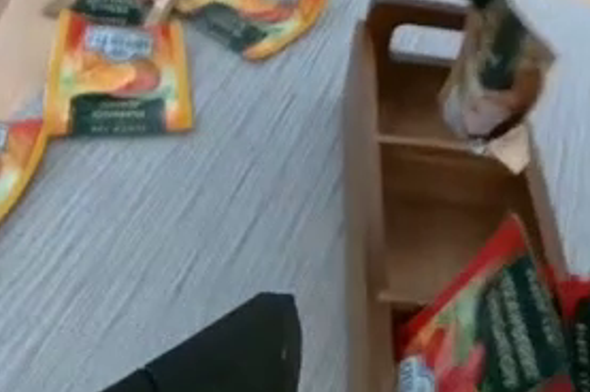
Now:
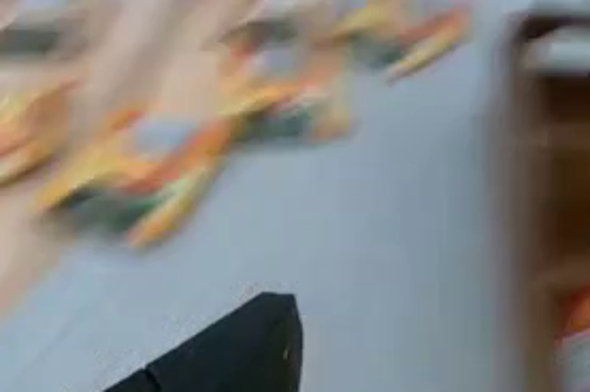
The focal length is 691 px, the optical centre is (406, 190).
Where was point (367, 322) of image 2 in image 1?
hidden
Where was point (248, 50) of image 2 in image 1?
[79, 26]
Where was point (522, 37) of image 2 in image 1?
[376, 28]
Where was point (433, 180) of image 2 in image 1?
[281, 177]
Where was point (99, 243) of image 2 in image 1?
out of view
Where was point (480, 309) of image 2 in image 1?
[324, 319]
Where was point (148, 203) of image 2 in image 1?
out of view
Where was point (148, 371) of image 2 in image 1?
on the gripper
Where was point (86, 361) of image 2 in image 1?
out of view
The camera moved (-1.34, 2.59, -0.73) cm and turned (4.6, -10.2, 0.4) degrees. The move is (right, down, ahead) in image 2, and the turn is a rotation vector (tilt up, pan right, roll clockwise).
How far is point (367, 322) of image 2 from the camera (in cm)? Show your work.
In image 1: hidden, so can't triangulate
Depth by eye ≈ 27.8 cm
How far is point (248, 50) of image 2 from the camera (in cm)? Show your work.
In image 1: (79, 26)
Lens distortion: small
Without the rotation = (79, 26) rotated by (-4.6, 10.2, -0.4) degrees = (222, 94)
Disparity in y = 94 - 50 = 44 px
Pixels from centre = 94 - 190 = -96 px
Depth = (focal length * move down - pixels from centre * move ahead) / disparity = (691 * 2.59 - (-96) * (-0.73)) / 44 = (1789.69 - 70.08) / 44 = 1719.61 / 44 = 39.1 cm
